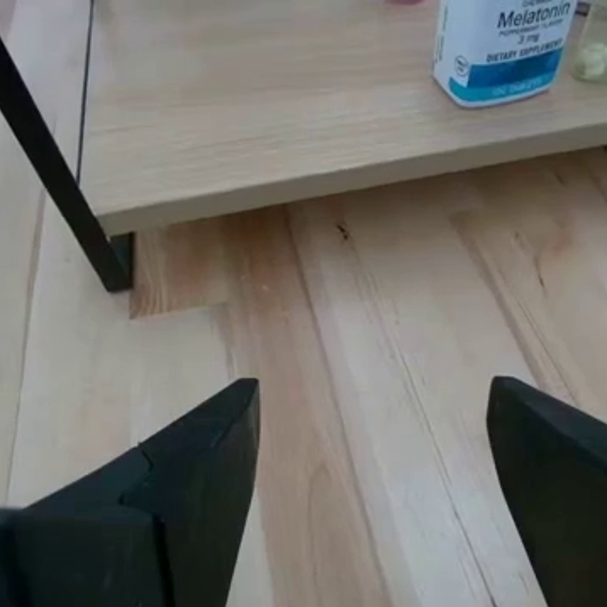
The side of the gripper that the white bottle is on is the right.
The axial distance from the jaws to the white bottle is 14.5 cm.
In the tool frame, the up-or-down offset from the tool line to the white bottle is 7.9 cm up.
